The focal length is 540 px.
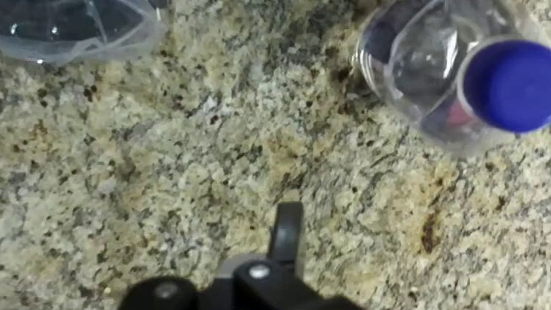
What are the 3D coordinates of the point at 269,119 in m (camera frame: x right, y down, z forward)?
(-0.003, -0.023, 0.351)

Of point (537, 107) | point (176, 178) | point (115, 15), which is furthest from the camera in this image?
point (176, 178)

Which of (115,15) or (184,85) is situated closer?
(115,15)

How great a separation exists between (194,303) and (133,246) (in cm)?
27.6

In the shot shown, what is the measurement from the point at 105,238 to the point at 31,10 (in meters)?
0.15

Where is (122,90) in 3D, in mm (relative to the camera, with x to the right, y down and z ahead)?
(-93, -40, 349)

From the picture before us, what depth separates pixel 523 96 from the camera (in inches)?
6.25

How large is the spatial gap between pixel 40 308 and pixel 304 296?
333 mm

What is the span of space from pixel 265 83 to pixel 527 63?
20.6 centimetres

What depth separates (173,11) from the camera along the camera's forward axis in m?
0.34

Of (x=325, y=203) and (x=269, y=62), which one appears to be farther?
(x=325, y=203)

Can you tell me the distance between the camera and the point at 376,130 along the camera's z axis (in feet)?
1.15

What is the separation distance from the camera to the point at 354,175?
0.36 meters

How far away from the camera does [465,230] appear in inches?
14.45

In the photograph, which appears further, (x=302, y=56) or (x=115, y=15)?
(x=302, y=56)

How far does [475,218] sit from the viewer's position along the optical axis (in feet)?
1.20

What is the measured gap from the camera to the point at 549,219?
1.191 feet

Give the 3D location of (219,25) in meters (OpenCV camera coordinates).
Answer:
(-0.033, -0.078, 0.337)

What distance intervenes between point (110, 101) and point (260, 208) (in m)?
0.12

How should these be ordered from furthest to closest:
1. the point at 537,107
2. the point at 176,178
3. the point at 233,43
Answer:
1. the point at 176,178
2. the point at 233,43
3. the point at 537,107

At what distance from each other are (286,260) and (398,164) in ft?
0.80

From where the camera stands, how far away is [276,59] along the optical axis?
0.34m

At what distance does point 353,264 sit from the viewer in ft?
1.23
